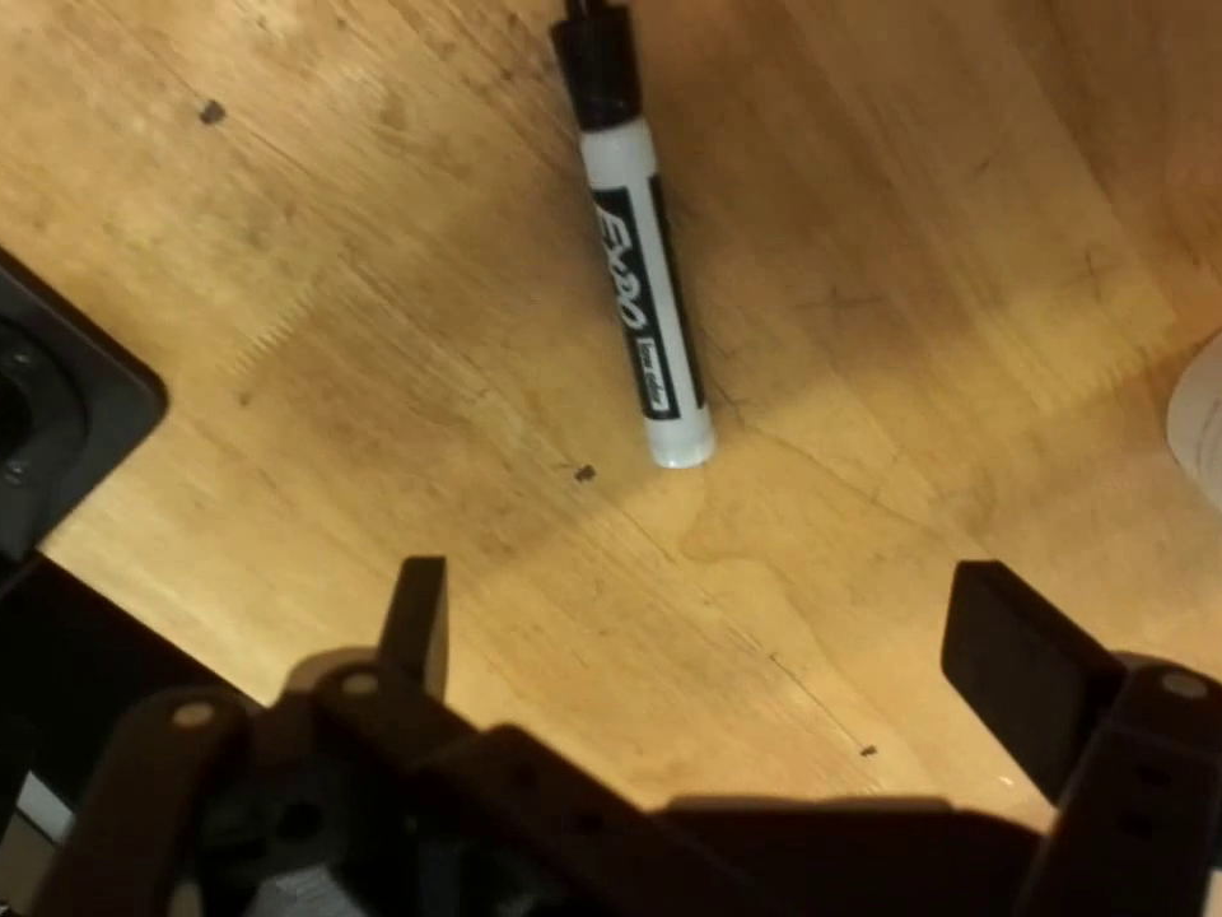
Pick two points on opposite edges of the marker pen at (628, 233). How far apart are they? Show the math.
Actual size ≈ 1.6 cm
Opposite edges: (601, 239), (666, 226)
Apparent size = √((666 − 601)² + (239 − 226)²) = 66 px
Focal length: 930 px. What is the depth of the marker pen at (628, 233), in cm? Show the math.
Distance from the camera = focal length × actual size / apparent size = 930 × 1.6 / 66 = 22.5 cm
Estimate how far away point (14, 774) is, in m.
0.91
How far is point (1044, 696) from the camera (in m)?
0.13
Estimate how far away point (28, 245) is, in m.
0.25
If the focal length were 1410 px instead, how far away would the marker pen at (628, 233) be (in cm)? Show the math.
Distance from the camera = focal length × actual size / apparent size = 1410 × 1.6 / 66 = 34.2 cm
